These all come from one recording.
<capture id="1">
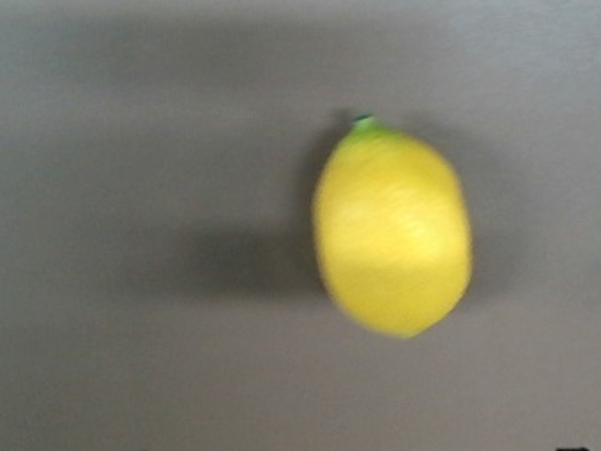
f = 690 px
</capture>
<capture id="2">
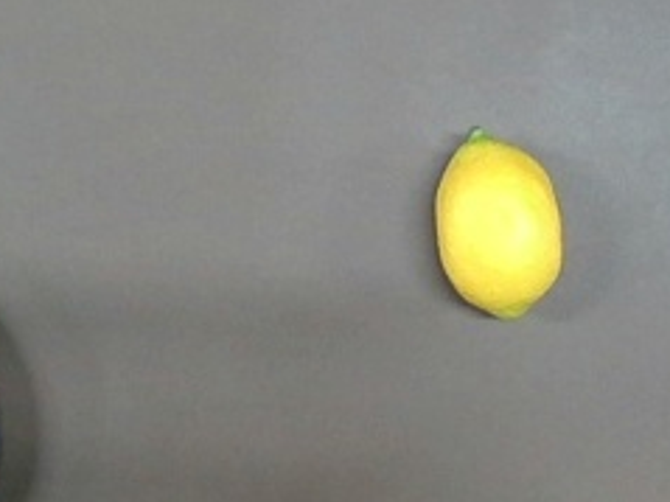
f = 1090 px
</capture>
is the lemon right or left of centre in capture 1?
right
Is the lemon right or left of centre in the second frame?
right
